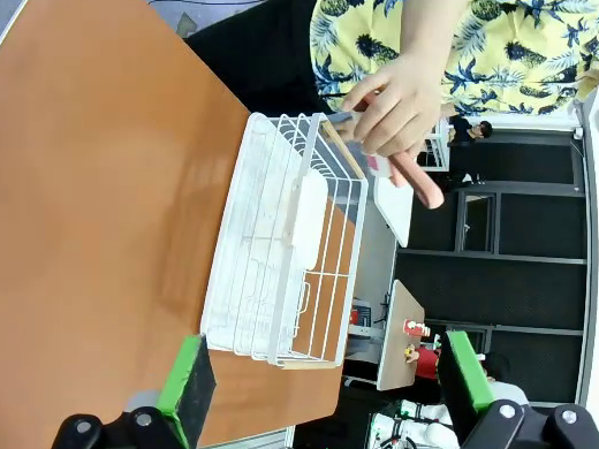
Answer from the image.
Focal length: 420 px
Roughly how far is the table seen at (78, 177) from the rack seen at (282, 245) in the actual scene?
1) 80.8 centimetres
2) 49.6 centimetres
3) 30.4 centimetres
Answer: 3
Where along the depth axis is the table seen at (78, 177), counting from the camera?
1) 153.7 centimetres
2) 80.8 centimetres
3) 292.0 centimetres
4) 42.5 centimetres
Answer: 4
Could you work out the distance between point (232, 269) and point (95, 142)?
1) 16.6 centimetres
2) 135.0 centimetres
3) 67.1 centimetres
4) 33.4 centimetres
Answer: 4
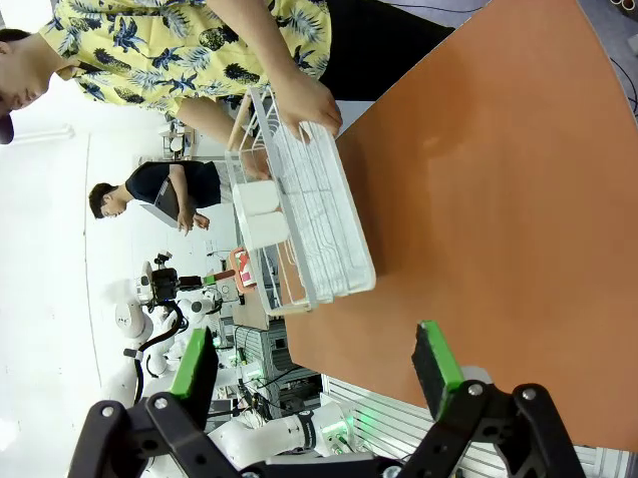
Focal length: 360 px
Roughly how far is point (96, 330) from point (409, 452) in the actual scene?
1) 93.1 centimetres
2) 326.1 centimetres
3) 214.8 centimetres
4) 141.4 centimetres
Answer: 2
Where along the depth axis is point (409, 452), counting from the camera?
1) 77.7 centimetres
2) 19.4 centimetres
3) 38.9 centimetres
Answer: 1
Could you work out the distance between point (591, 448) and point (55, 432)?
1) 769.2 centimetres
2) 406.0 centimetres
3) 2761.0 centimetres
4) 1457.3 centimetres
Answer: 2
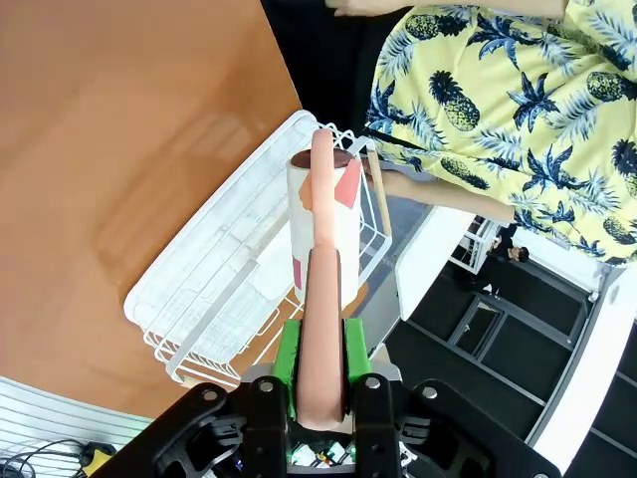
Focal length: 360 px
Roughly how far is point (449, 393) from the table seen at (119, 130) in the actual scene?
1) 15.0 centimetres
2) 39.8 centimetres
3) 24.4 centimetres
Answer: 2
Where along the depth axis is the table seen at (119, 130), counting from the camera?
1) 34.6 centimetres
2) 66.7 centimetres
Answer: 1
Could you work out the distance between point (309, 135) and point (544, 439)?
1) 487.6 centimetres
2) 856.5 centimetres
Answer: 1
